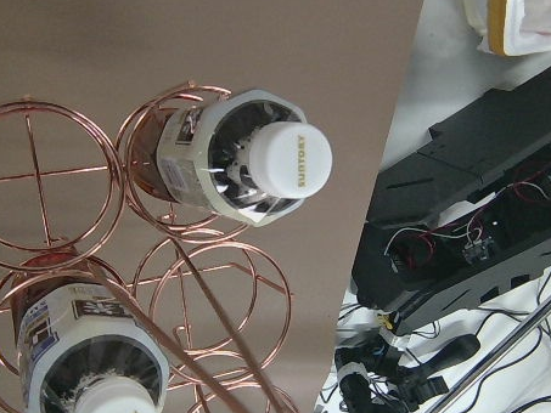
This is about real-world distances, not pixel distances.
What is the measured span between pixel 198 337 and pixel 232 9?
31.8cm

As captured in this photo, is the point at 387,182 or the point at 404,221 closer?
the point at 404,221

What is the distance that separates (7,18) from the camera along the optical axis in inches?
17.02

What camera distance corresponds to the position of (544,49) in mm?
599

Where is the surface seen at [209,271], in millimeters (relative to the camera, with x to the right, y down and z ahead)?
(-65, 65, 557)

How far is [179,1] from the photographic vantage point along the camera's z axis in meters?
0.472

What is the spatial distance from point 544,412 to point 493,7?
725 mm

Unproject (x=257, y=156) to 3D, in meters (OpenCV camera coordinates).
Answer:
(-0.008, -0.022, 0.251)

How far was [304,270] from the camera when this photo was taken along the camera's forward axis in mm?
594

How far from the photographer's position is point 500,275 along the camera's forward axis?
2.065 ft

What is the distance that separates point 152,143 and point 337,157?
0.260 m

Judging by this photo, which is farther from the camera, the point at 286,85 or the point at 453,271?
the point at 453,271

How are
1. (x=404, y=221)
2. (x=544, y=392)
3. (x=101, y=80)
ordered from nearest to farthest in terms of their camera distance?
1. (x=101, y=80)
2. (x=404, y=221)
3. (x=544, y=392)

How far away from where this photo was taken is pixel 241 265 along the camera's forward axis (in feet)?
1.858

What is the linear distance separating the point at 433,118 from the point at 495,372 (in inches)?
17.78

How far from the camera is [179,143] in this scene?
0.302 meters

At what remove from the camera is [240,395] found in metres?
0.618

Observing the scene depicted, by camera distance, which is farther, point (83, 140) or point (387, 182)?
point (387, 182)

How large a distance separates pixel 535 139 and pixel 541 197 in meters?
0.100

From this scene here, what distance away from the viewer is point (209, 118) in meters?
0.279

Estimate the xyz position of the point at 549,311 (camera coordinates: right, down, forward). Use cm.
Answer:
(39.2, 15.1, 81.4)

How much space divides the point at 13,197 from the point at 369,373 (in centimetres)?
51.8

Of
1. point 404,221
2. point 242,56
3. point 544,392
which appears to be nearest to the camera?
point 242,56
